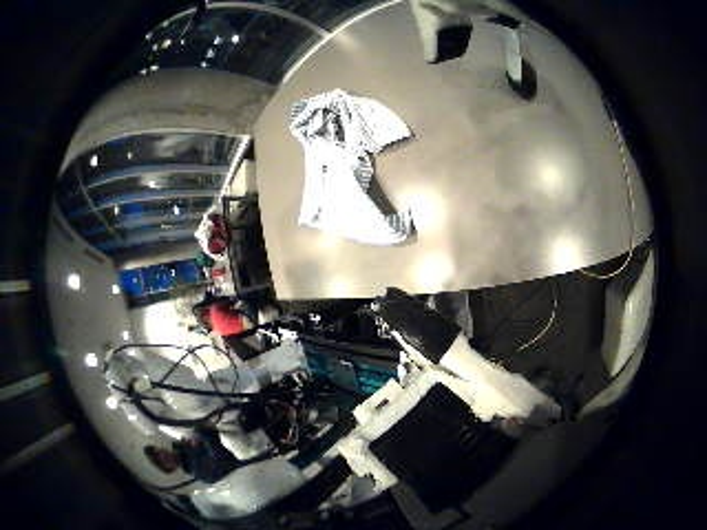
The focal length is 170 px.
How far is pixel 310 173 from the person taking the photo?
41.7 centimetres

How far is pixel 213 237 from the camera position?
1271 millimetres

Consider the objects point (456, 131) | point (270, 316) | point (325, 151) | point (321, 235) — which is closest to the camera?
point (456, 131)

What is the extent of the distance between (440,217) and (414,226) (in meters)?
0.05

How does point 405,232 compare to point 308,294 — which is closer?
point 405,232

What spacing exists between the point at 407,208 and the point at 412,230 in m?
0.04

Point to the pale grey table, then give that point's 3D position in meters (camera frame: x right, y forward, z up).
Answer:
[498, 199], at (0.219, 0.186, 0.091)

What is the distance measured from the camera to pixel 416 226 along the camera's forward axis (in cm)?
27.7

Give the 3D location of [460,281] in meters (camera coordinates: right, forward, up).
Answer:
(0.178, 0.239, -0.033)

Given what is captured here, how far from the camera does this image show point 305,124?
307 mm

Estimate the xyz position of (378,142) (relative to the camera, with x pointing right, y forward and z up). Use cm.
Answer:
(5.4, 27.2, 22.4)

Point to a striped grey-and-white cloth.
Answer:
(347, 166)

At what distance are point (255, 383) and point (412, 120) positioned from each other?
2.421ft

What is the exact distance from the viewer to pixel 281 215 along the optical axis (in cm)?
55.1

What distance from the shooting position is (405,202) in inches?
11.11

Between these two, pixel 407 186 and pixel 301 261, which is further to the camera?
pixel 301 261

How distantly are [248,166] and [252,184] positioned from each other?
26.3 cm

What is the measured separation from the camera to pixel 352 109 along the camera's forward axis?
25.8 cm

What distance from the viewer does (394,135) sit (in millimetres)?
248
